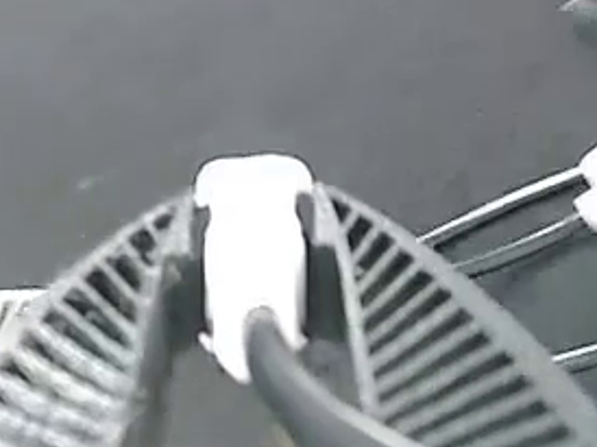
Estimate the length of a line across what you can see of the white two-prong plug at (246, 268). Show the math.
Real size ≈ 1.2 cm
Endpoints: (203, 268), (306, 268)
Apparent size = 306 − 203 = 103 px
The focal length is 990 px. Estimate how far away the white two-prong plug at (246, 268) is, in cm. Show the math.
Distance = focal length × real size ÷ apparent size = 990 × 1.2 ÷ 103 = 11.5 cm
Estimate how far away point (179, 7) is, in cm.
47.1
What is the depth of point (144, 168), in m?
0.408
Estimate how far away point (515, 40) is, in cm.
36.2
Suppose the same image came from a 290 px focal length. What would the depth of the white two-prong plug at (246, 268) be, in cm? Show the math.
Distance = focal length × real size ÷ apparent size = 290 × 1.2 ÷ 103 = 3.4 cm
